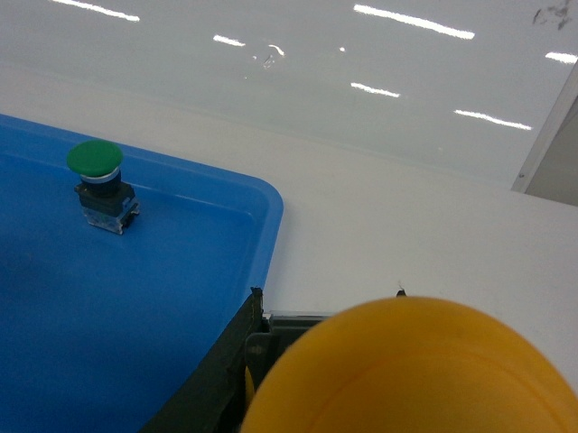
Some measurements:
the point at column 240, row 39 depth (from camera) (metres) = 0.431
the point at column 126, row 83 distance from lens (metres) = 0.468
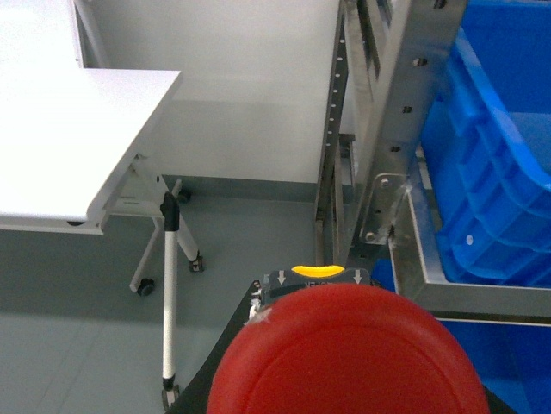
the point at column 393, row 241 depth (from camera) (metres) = 0.478
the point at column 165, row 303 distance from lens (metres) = 0.917
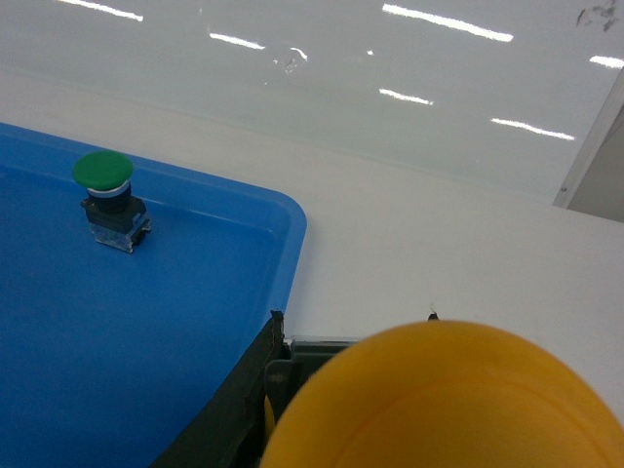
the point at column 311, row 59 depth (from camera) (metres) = 0.434
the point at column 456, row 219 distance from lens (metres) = 0.430
